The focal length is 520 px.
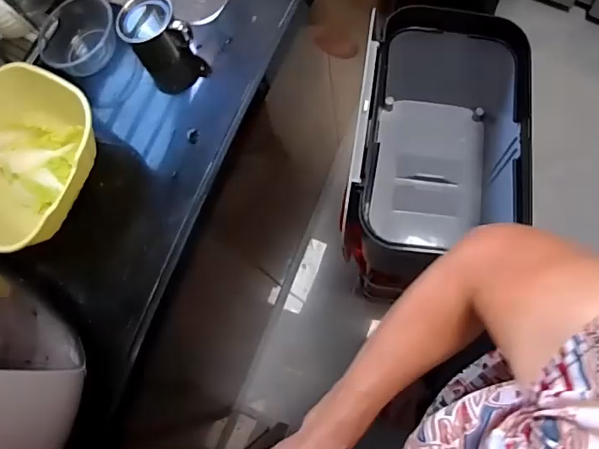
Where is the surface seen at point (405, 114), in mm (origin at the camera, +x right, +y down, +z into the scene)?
(181, -187, 861)

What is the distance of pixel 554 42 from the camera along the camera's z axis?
4.731ft

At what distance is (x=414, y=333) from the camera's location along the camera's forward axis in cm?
36.0

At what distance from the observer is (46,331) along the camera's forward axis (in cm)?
53.2

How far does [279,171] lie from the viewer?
4.261 feet

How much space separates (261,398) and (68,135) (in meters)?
0.913

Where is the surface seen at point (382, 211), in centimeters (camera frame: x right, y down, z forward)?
(13.8, -2.1, 86.3)

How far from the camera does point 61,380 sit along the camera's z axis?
0.457 metres

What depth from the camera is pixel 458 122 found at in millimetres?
847

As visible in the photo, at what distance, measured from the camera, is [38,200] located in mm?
587

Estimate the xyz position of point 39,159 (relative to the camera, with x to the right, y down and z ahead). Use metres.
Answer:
(-0.336, -0.070, 0.607)

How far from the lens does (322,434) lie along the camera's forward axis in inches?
14.96

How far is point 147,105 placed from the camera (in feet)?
5.154
